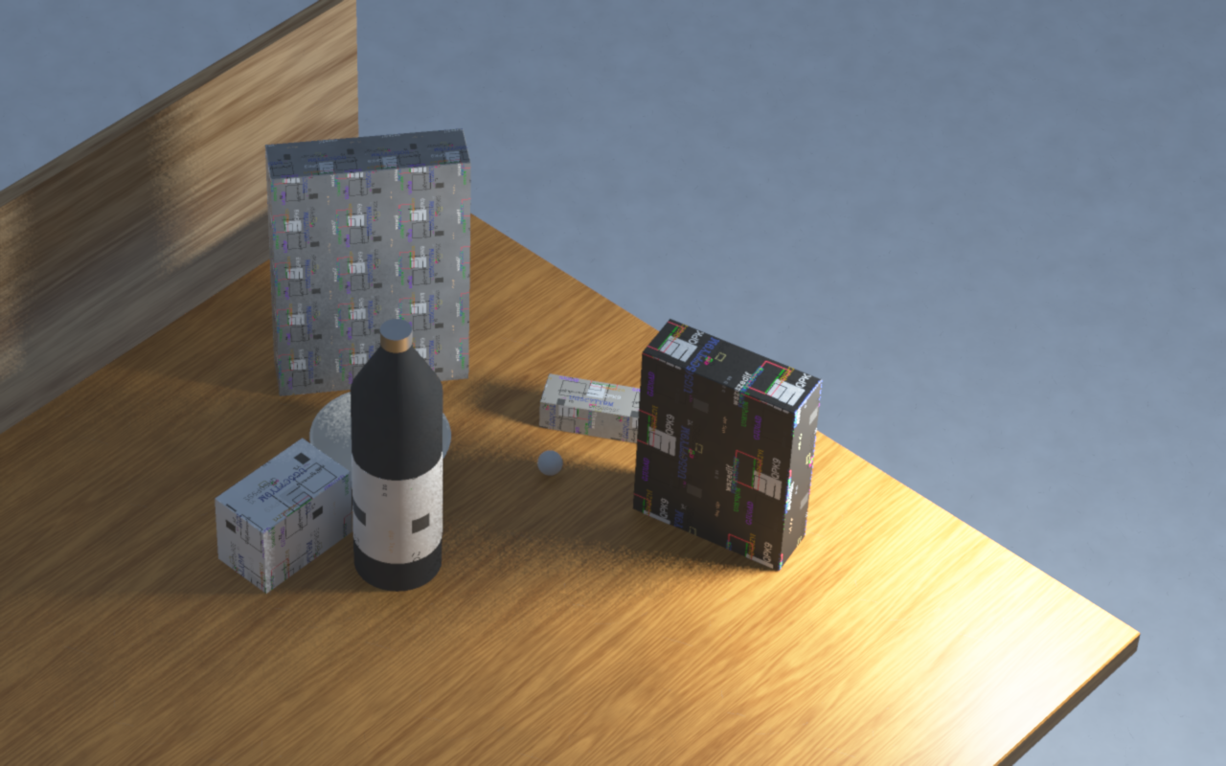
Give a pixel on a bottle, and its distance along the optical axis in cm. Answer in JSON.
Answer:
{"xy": [397, 464], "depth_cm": 323.7}

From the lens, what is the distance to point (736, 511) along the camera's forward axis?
11.074 ft

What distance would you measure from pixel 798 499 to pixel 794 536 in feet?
0.175

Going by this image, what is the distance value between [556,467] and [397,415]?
315 mm

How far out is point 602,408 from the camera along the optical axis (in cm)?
350.5

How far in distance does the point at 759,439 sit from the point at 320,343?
0.504 m

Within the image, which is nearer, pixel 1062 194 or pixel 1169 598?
pixel 1169 598

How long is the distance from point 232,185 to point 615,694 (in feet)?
2.678

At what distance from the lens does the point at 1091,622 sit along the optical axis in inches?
132.38

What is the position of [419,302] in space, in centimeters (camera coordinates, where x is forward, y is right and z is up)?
(349.8, -20.0, 8.3)

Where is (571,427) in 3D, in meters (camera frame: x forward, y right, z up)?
(3.525, -0.043, -0.046)

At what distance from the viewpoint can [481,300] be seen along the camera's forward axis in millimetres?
3676

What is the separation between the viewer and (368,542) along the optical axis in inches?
130.84

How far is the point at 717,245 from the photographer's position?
4805 mm

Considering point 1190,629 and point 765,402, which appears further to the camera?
point 1190,629

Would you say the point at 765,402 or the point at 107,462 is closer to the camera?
the point at 765,402

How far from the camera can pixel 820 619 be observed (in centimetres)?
335.2

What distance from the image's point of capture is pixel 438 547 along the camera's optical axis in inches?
132.05
